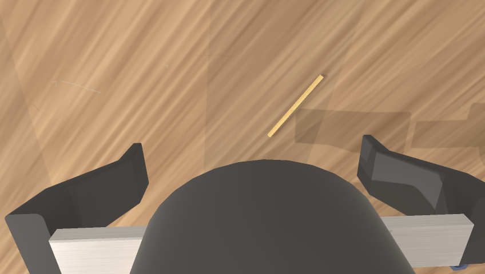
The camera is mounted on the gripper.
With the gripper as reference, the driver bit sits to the right.
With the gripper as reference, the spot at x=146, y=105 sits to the left.
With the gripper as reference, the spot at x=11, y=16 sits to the left.
